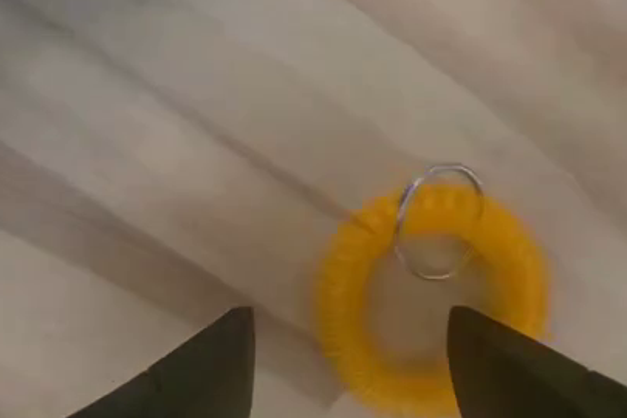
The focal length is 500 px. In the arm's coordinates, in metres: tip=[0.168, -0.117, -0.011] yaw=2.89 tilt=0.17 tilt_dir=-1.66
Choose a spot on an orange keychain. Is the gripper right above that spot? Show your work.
Orange keychain: pixel (431, 302)
Where the gripper would land: (355, 317)
Offset right in the image ≈ 0.018 m
Offset up in the image ≈ 0.003 m
Image right, in the arm's axes = (cos(yaw), sin(yaw)) = (cos(2.89), sin(2.89)) = (-0.969, 0.249)
Image up, in the arm's axes = (-sin(yaw), cos(yaw)) = (-0.249, -0.969)
Move = offset right × image right + offset up × image up = 0.018 × (-0.969, 0.249) + 0.003 × (-0.249, -0.969) = (-0.018, 0.002) m
Goal = tip + move = (0.168, -0.117) + (-0.018, 0.002) = (0.150, -0.115) m
Length of the move = √((-0.018)² + 0.002²) = 0.018 m
Lined up (within 0.02 m)? 0.018 < 0.02, so yes
